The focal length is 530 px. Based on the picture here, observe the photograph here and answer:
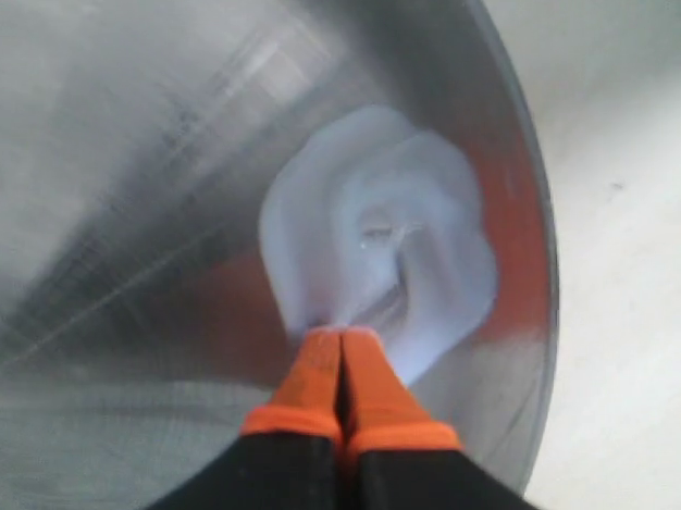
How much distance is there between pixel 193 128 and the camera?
10.3cm

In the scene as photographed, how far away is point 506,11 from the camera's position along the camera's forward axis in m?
0.115

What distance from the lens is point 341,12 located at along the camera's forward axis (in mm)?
103

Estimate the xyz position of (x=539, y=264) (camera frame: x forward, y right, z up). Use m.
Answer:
(0.134, 0.049, -0.002)

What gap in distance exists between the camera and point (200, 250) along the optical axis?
111 mm

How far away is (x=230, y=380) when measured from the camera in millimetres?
121

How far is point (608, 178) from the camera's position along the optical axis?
0.135 meters

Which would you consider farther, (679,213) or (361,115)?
(679,213)

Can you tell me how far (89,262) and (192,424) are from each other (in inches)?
1.69

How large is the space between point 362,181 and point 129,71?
0.164 feet

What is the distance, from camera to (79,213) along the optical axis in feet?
0.335

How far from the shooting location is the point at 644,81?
0.426 ft

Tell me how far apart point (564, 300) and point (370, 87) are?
7.7 cm

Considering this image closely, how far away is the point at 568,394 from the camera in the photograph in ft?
0.500

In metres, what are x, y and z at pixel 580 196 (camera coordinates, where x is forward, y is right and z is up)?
(0.134, 0.060, 0.015)

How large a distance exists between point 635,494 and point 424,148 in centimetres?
13.5

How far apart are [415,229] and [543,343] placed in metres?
0.050

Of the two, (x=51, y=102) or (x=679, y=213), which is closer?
(x=51, y=102)

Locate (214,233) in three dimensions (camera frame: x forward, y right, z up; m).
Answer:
(0.110, -0.026, 0.005)

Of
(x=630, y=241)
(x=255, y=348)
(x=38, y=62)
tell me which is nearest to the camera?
(x=38, y=62)

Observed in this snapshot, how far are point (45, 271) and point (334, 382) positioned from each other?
59mm

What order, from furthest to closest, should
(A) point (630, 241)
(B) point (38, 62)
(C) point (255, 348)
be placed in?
(A) point (630, 241) > (C) point (255, 348) > (B) point (38, 62)
